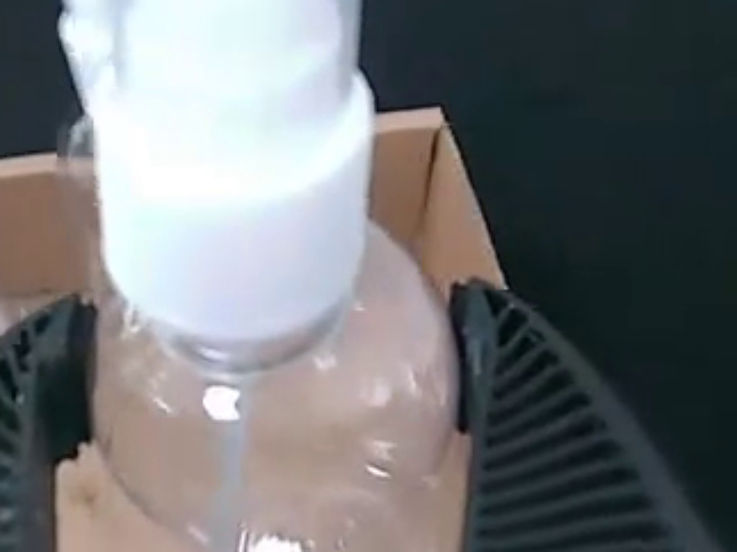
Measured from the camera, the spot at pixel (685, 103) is 0.330 m away.
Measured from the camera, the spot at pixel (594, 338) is 0.286 m away.
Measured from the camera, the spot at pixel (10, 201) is 0.247 m away.
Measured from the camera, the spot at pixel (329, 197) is 0.098 m away.
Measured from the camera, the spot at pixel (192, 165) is 0.093 m away.
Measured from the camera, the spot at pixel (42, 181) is 0.245 m away.
